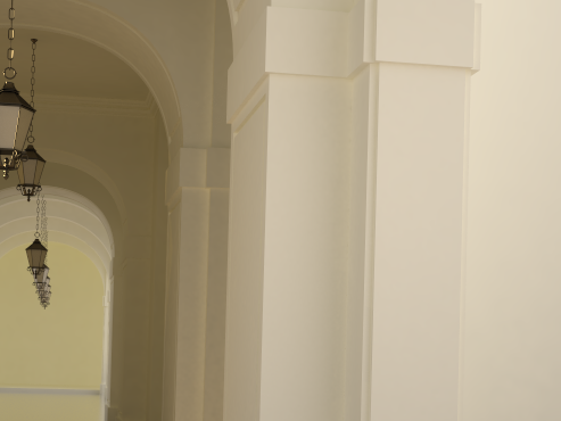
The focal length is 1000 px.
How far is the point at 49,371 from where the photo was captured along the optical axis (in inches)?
1736

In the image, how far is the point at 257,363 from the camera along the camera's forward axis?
21.1 ft

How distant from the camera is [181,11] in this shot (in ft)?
36.7

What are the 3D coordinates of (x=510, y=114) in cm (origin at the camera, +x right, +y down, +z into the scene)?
(185, -76, 844)

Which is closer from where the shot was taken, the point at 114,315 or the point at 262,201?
the point at 262,201

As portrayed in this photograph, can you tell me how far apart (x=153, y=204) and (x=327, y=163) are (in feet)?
42.3

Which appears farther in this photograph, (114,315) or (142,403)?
(114,315)

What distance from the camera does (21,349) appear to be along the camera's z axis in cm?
4397

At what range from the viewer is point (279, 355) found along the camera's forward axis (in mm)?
6328

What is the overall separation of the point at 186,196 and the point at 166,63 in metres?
1.47

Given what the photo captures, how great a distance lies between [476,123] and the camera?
8.37 meters

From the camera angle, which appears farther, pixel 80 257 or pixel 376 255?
pixel 80 257

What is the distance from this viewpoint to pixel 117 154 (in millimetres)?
19356

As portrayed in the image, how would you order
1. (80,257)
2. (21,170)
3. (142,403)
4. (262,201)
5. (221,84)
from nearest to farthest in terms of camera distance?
(262,201) → (221,84) → (21,170) → (142,403) → (80,257)

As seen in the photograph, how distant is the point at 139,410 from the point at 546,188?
1210cm

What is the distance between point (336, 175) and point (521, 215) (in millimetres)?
2398

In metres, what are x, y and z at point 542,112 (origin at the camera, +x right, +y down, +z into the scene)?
(2.12, -0.78, 8.50)

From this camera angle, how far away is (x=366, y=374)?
19.9 ft

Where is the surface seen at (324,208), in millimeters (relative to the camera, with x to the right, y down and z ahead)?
(281, -4, 6525)

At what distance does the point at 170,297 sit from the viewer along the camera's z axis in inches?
455

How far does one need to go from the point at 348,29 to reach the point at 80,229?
100 feet

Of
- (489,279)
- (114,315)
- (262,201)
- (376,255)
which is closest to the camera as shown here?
(376,255)

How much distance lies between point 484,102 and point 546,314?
1.79 meters
